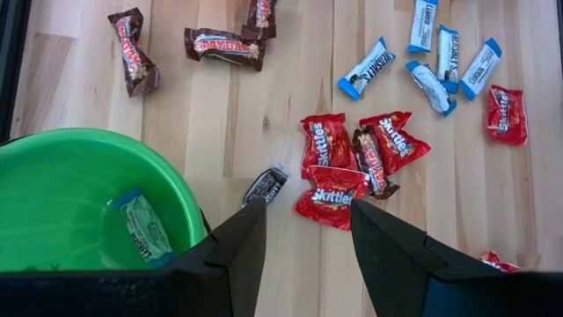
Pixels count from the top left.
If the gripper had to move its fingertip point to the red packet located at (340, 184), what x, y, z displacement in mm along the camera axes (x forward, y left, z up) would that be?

(228, -57, -8)

